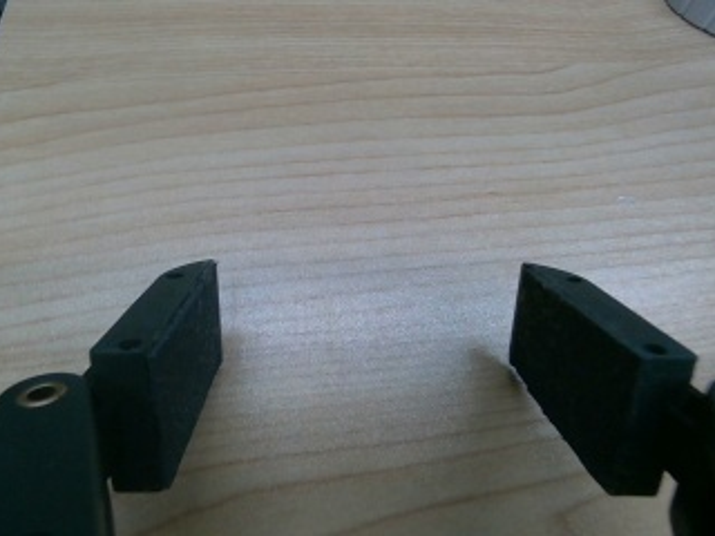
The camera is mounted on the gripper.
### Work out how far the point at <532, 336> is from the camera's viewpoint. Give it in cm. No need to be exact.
About 9 cm.

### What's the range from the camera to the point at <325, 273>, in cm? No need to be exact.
About 12 cm.

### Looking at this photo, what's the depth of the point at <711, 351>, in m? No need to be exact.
About 0.12 m.

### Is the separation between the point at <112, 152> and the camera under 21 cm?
Yes.

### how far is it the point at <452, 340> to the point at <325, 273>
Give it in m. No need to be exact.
About 0.03 m.

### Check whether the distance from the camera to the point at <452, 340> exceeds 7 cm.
Yes.

